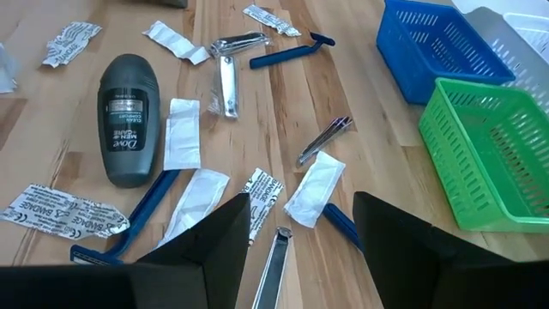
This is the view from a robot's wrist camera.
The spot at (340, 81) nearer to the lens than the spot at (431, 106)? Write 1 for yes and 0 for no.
0
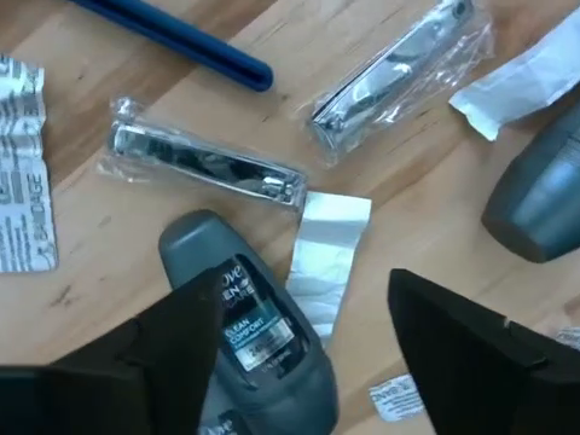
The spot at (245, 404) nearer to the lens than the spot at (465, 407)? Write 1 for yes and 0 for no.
0
